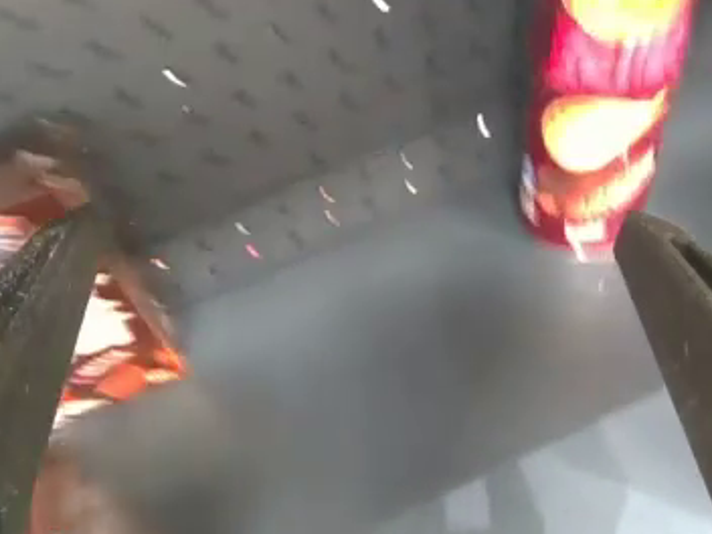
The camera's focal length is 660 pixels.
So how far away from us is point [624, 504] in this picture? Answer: It's about 294 mm away.
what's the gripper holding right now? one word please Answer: nothing
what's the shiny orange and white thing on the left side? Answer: a crinkly-looking package, too blurry to identify
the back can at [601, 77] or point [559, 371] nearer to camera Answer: That's the back can at [601, 77].
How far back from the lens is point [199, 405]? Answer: Point [199, 405] sits about 343 mm away.
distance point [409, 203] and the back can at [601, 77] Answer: Somewhere around 147 mm.
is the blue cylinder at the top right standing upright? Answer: it looks upright, but it's red with yellow-orange patches, not blue.
